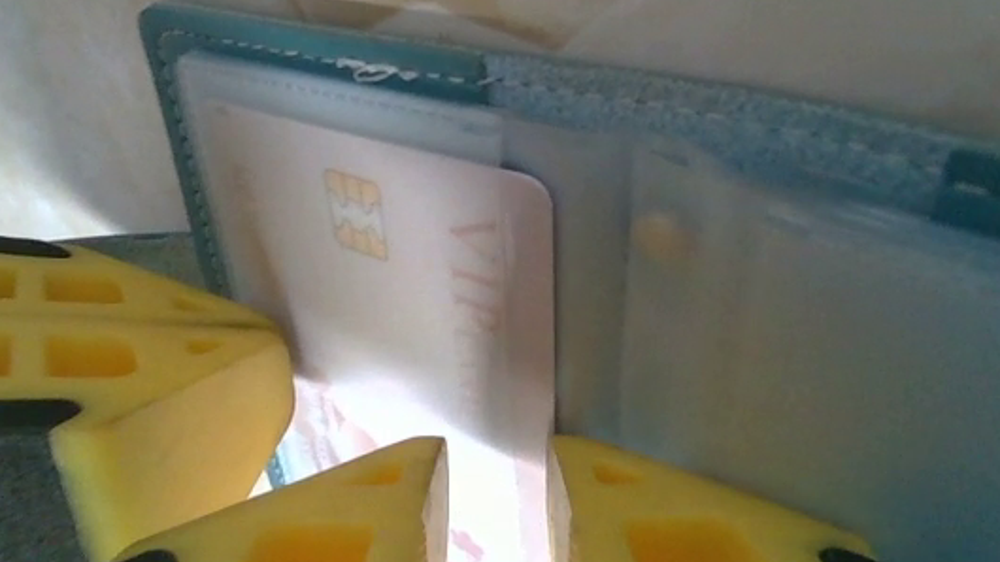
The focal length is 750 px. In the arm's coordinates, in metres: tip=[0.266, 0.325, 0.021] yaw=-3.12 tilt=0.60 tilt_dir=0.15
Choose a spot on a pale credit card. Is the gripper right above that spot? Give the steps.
Pale credit card: at (400, 259)
Spot straight below the gripper: (518, 448)
Offset right in the image: about -0.017 m
Offset up in the image: about 0.023 m
Image right, in the arm's axes = (cos(yaw), sin(yaw)) = (cos(-3.12), sin(-3.12)) = (-1.000, -0.022)
Image up, in the arm's axes = (-sin(yaw), cos(yaw)) = (0.022, -1.000)
Move = offset right * image right + offset up * image up = -0.017 * (-1.000, -0.022) + 0.023 * (0.022, -1.000) = (0.018, -0.023) m
Goal = tip + move = (0.266, 0.325) + (0.018, -0.023) = (0.284, 0.302) m
Length of the move = sqrt(0.018^2 + (-0.023)^2) = 0.029 m
Lined up (within 0.02 m)? 0.029 >= 0.02, so no
